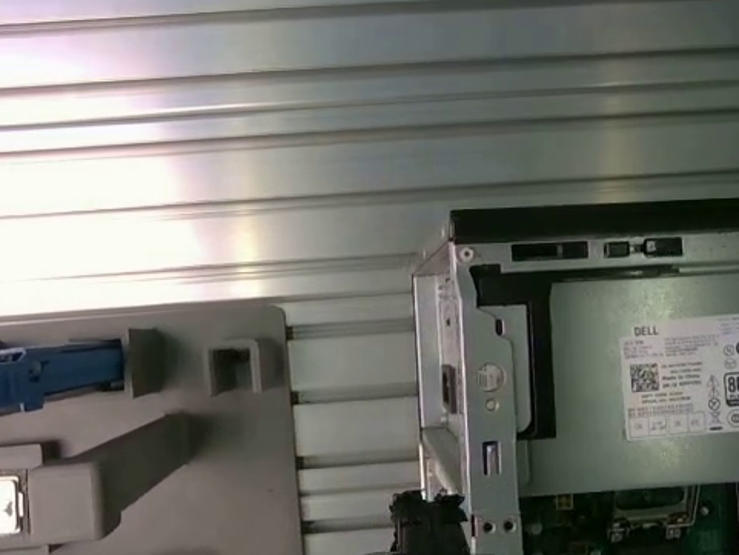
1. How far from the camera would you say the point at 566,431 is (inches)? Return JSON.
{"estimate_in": 8.3}
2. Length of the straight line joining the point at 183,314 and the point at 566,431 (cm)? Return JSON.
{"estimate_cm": 24.2}
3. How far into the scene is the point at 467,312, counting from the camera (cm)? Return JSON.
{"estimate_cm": 20.1}
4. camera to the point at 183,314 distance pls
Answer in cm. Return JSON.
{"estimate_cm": 36.9}
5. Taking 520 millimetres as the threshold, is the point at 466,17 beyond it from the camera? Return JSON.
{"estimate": false}
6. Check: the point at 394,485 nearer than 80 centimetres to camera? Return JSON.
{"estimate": true}
